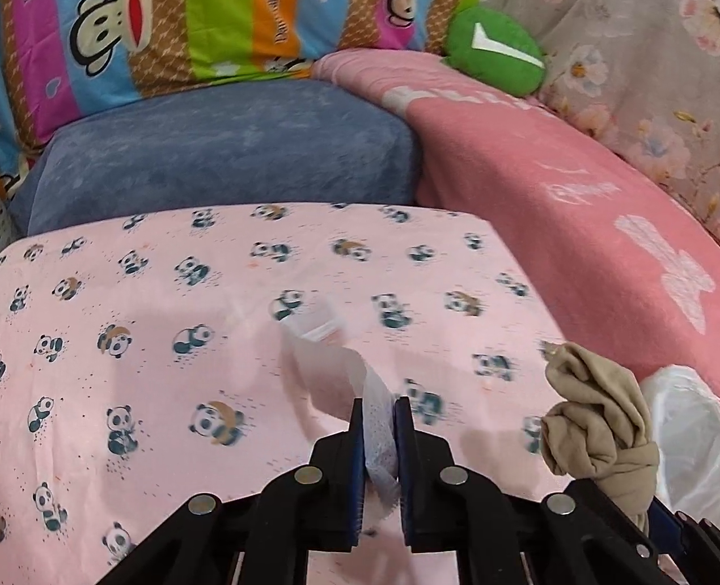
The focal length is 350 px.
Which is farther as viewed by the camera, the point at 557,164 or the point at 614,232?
the point at 557,164

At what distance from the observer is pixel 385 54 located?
0.819 meters

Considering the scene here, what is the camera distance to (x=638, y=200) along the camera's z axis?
1.801ft

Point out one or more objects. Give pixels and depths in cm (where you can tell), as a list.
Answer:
- floral cover (692, 63)
- blue cushion (221, 159): 46.6 cm
- pink panda-print sheet (125, 301): 25.2 cm
- white plastic wrapper (332, 366)
- pink blanket (607, 221): 41.5 cm
- striped monkey-print pillow (165, 23)

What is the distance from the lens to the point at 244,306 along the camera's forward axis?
0.268 m

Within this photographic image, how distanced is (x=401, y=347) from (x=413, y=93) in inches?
23.32

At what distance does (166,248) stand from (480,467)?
0.329 m

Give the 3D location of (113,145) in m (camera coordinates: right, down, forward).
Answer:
(-0.406, -0.247, 0.431)

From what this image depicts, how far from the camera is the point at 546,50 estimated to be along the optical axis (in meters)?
0.863

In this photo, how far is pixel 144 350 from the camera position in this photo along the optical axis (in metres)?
0.226

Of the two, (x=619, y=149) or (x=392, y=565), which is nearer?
(x=392, y=565)

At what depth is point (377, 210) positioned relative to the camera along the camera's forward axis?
39.4 cm

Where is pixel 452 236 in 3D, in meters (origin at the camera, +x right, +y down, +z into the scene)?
(0.105, -0.065, 0.385)

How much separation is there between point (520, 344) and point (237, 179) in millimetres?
441

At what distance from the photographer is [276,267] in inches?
11.84

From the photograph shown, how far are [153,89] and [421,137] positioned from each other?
61.4cm

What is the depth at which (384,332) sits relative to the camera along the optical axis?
0.274 m

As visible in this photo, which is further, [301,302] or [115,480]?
[301,302]
